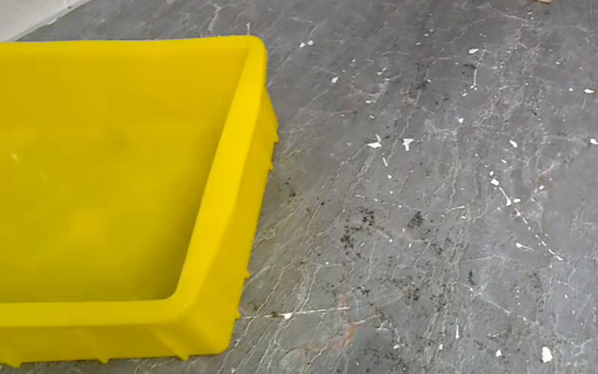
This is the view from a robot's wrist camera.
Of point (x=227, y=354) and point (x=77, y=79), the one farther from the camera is point (x=77, y=79).
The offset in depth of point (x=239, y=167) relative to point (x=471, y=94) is -85 millimeters.
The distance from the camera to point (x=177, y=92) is 389 millimeters.
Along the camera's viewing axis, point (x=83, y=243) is 381 millimeters out.
